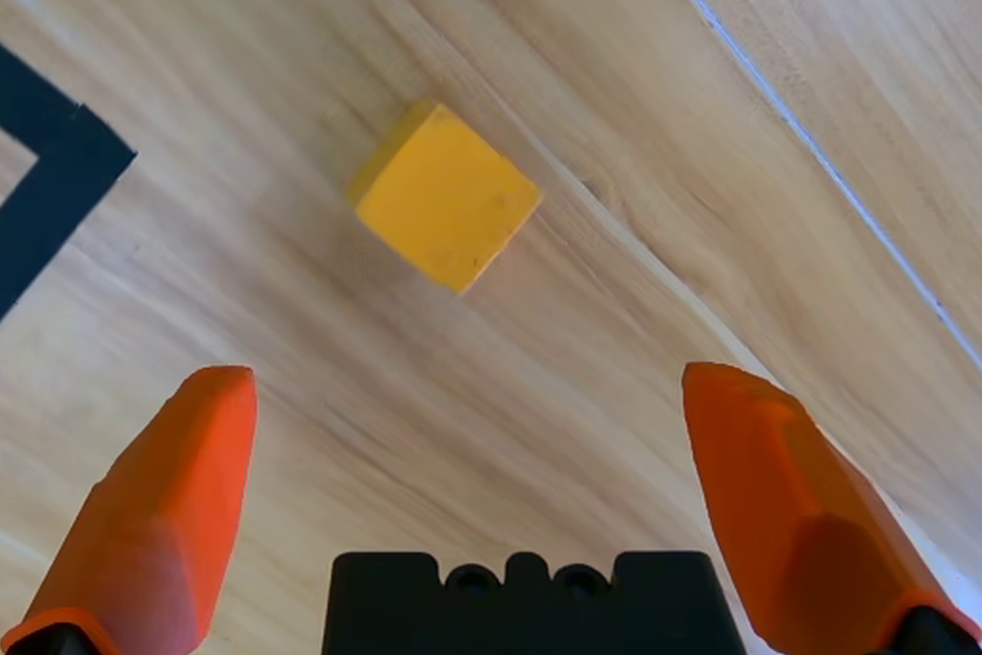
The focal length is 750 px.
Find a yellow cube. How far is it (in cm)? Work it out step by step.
Pixel: (446, 197)
Endpoints: (396, 250), (488, 140)
Size in pixels = sqrt((488 - 396)^2 + (250 - 140)^2) = 143 px
Actual size ≈ 3.9 cm
Depth = focal length * actual size / size in pixels = 750 * 3.9 / 143 = 20.5 cm
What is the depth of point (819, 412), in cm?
30.1
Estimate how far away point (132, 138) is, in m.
0.220
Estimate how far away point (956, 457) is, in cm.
32.4
